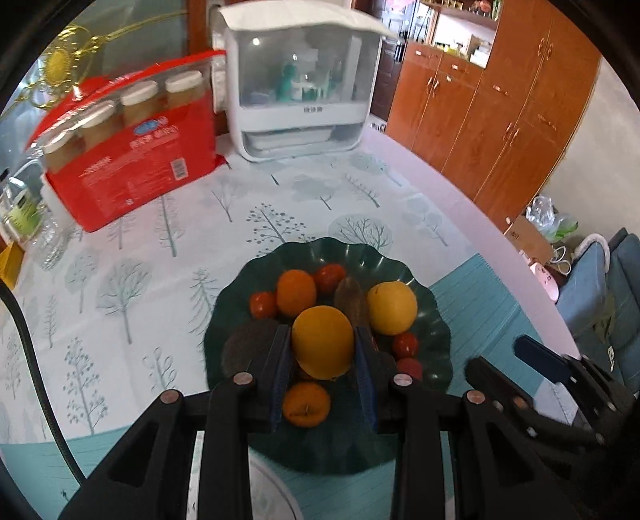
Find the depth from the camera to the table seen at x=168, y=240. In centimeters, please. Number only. 29.1
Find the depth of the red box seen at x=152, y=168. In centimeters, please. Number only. 28.8
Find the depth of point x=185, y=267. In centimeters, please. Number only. 27.2
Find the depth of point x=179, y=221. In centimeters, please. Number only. 31.2
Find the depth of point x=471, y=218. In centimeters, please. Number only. 38.4
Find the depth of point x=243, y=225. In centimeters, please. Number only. 31.6
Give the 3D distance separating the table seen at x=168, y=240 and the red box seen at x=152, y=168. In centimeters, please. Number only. 12.3
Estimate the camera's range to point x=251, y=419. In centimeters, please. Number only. 6.2
